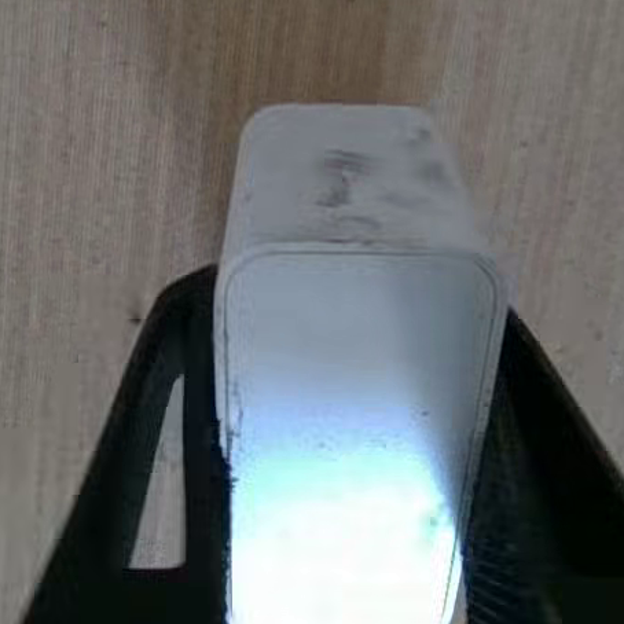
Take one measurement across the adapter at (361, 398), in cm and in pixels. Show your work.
Actual span ≈ 3.0 cm
Edges: (216, 398), (491, 398)
Span in the image = 491 - 216 = 275 px
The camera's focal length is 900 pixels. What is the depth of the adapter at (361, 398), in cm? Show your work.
Distance from the camera = focal length * actual span / span in the image = 900 * 3.0 / 275 = 9.8 cm
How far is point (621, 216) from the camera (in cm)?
15.7
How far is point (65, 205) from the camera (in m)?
0.160
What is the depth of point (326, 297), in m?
0.093
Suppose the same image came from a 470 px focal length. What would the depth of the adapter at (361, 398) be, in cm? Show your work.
Distance from the camera = focal length * actual span / span in the image = 470 * 3.0 / 275 = 5.1 cm
